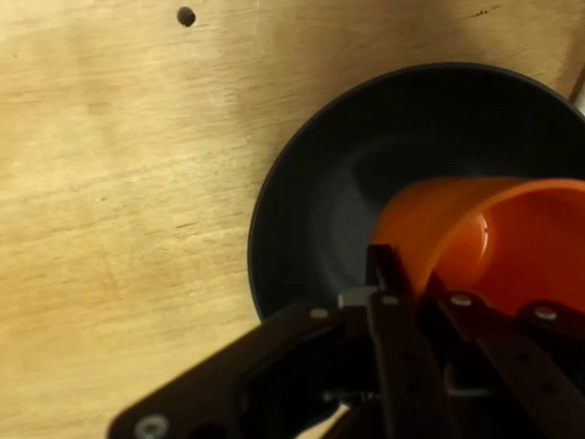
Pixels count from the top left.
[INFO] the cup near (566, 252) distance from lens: 192 mm.
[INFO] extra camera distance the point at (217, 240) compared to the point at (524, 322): 184 mm.
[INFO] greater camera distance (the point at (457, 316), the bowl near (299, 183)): The bowl near (299, 183).
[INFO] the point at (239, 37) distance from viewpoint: 268 mm.
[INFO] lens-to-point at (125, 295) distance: 313 mm.
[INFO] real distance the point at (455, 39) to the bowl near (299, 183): 113 mm.
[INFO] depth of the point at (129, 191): 294 mm.
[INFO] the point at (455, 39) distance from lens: 265 mm.
